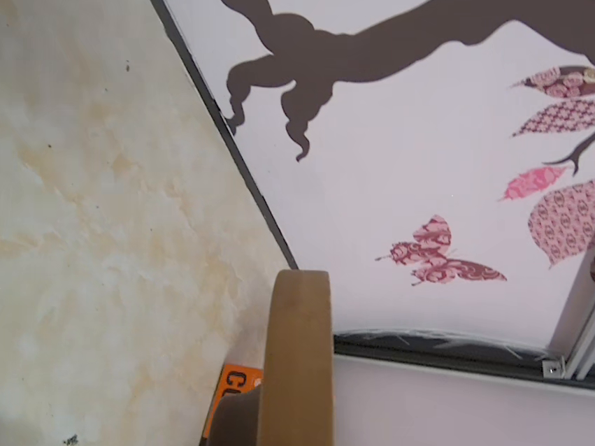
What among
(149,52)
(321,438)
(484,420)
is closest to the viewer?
(321,438)

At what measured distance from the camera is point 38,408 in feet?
0.903

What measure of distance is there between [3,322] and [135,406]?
0.138 m

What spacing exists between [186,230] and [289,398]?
0.355m

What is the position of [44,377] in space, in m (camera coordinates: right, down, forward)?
(-0.158, 0.090, 0.280)

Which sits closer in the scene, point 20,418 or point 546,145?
point 20,418

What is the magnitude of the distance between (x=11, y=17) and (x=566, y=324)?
795 millimetres

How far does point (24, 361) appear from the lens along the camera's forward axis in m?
0.268

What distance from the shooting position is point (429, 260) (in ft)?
2.292

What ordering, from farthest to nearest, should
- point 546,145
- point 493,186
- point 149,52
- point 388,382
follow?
point 388,382
point 493,186
point 546,145
point 149,52

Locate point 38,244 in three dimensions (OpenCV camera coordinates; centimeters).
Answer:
(-15.6, 1.3, 27.9)

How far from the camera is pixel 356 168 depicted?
0.569 metres

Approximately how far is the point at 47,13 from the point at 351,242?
0.488 m

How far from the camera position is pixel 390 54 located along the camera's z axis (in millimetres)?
444

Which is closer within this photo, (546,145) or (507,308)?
(546,145)

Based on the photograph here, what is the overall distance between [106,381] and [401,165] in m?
0.382

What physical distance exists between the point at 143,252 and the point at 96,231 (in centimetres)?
5.1

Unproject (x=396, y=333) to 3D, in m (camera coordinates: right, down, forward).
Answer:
(0.197, 0.208, 0.923)

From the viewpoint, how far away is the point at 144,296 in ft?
1.212

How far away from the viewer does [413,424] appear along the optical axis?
2.743 ft

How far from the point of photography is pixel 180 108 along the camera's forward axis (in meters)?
0.416

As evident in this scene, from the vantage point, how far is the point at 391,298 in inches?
32.16

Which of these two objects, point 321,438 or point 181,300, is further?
point 181,300
